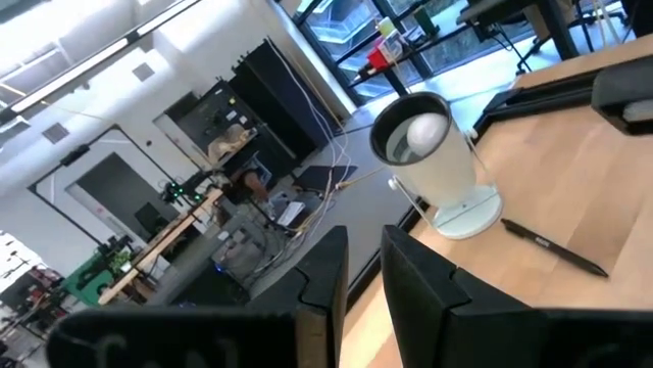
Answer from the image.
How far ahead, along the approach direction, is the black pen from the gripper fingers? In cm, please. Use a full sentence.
In the pointing direction, the distance still to close between the jaws and the black pen is 22.5 cm.

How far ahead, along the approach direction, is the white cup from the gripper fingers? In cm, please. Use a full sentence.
In the pointing direction, the distance still to close between the jaws and the white cup is 29.2 cm.

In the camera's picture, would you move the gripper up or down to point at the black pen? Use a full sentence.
In the camera picture, the jaws need to travel toward the black pen by going down.

